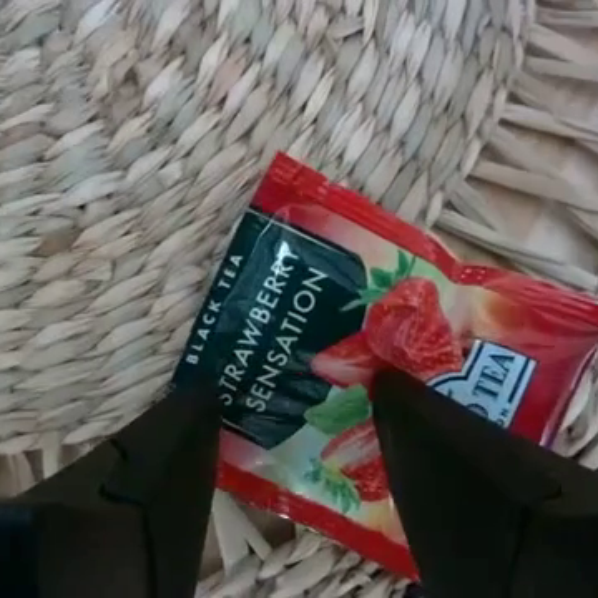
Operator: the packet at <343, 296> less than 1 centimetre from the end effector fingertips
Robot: no
